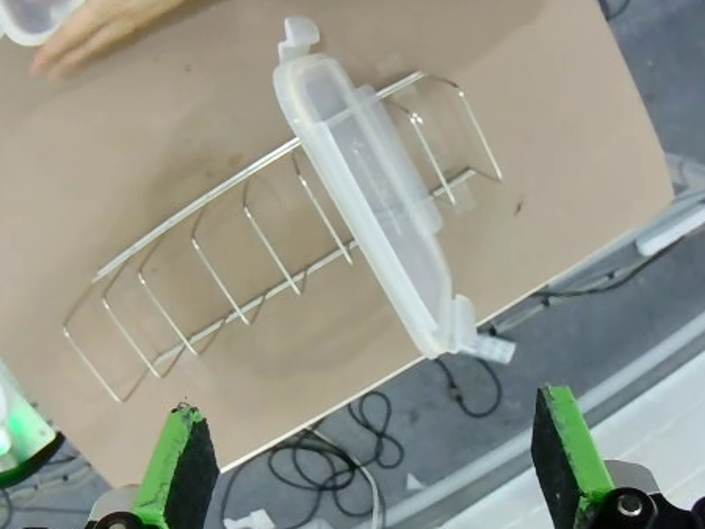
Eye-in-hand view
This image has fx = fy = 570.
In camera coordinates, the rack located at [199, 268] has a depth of 17 inches.
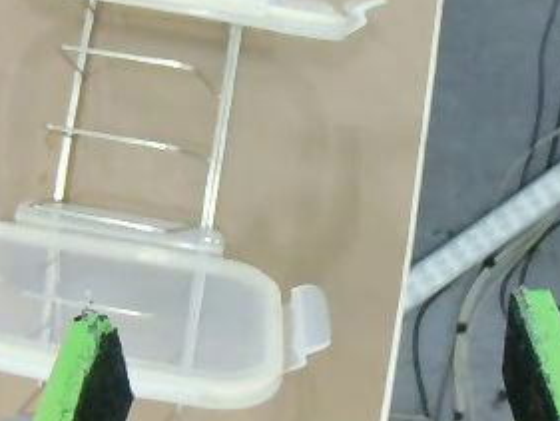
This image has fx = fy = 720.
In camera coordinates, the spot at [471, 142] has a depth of 51 inches.
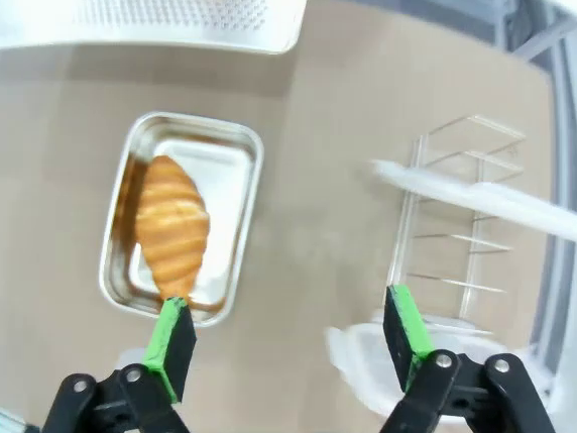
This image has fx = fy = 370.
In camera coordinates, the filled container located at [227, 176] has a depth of 14 inches.
